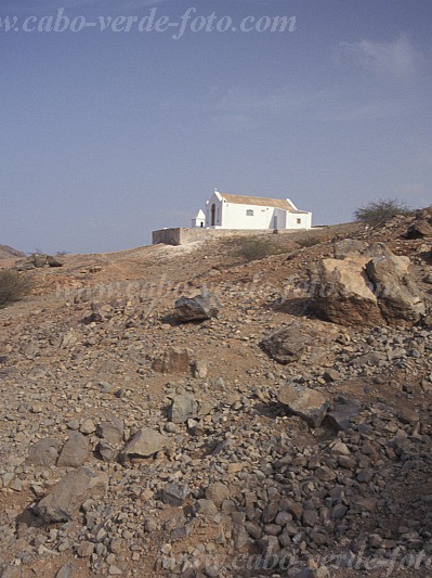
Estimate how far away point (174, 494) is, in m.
3.75
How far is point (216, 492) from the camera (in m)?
3.71
